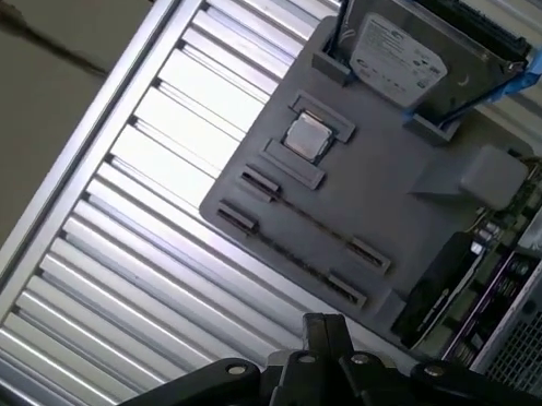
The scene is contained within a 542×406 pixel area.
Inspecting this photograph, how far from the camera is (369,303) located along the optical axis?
14.48 inches

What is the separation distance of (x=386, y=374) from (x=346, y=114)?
0.946 ft

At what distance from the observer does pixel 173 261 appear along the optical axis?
38.5cm

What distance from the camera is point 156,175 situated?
1.256ft

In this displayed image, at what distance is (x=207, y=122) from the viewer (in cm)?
37.8

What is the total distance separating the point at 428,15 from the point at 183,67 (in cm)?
22.6

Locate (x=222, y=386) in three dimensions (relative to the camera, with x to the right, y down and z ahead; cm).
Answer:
(-1.1, 4.1, 9.8)

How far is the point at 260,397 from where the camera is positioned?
0.104 meters

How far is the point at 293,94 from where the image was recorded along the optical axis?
1.194ft

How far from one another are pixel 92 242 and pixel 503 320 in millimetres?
344

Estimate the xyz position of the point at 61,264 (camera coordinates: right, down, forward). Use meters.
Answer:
(-0.185, 0.055, 0.392)

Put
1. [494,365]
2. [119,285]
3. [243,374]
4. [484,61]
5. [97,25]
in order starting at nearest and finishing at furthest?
[243,374]
[484,61]
[494,365]
[119,285]
[97,25]

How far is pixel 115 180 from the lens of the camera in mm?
386

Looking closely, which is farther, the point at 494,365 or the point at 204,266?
the point at 204,266

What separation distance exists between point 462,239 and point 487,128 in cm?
11.0

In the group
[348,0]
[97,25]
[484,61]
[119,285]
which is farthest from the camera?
[97,25]

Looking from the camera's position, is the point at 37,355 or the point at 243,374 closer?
the point at 243,374

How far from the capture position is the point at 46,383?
0.396 metres

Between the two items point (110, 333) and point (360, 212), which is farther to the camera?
point (110, 333)

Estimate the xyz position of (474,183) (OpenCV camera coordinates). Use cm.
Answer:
(11.0, -1.0, 22.7)

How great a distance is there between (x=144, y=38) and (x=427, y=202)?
28.2 cm

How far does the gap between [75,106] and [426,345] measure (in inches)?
41.40

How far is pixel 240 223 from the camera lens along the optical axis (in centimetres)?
35.0
